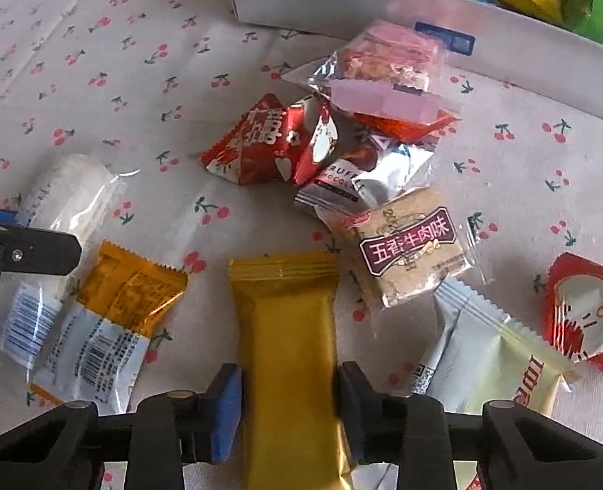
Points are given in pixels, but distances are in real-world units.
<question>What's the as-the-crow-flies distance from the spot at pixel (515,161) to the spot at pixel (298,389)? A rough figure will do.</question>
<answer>Around 147 mm, point to point.</answer>
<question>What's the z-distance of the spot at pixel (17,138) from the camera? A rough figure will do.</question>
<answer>The spot at pixel (17,138) sits about 246 mm away.</answer>
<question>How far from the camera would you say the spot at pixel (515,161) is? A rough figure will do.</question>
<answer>That's 201 mm.</answer>
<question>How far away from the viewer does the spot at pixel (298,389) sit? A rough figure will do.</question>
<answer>Close to 132 mm.</answer>
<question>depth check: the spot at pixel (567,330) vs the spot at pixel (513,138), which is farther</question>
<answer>The spot at pixel (513,138) is the farther one.</answer>
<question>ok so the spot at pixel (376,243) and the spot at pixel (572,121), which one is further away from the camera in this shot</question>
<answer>That's the spot at pixel (572,121).</answer>
